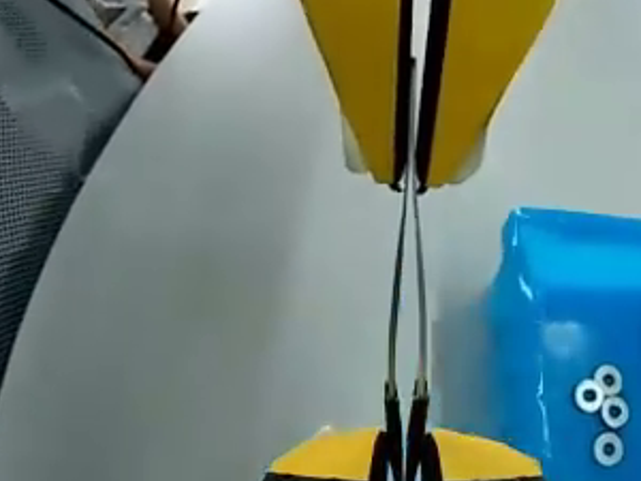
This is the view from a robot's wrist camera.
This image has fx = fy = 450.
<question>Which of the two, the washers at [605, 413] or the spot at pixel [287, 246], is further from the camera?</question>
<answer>spot at pixel [287, 246]</answer>
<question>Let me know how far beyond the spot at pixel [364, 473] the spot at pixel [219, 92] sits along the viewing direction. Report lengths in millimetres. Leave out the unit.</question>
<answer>236</answer>
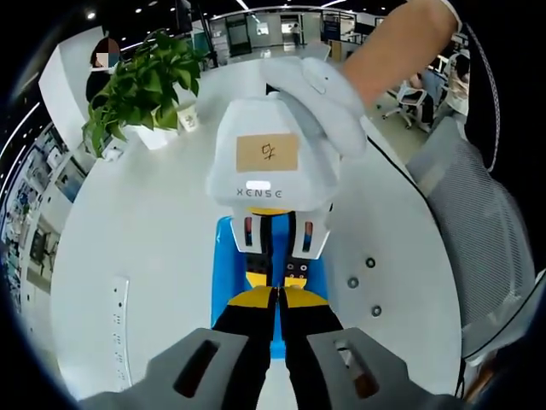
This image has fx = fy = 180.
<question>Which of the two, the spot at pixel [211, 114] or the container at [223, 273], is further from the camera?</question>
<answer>spot at pixel [211, 114]</answer>
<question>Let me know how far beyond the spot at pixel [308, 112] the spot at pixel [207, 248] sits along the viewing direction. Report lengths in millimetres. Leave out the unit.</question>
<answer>187</answer>
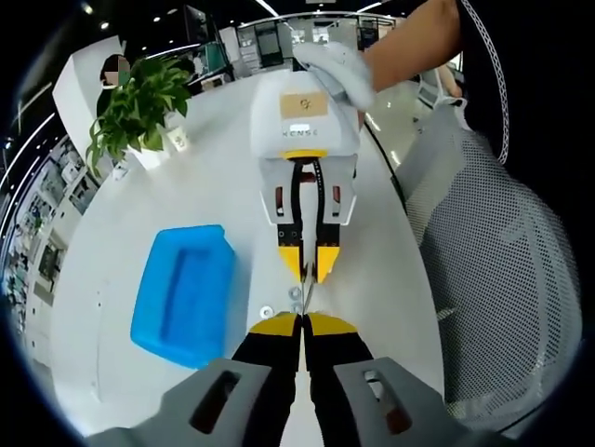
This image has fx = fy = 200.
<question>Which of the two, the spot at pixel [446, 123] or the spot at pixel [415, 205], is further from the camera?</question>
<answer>spot at pixel [415, 205]</answer>
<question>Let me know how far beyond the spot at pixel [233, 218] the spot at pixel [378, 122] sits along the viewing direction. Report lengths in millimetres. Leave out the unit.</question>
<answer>1634</answer>
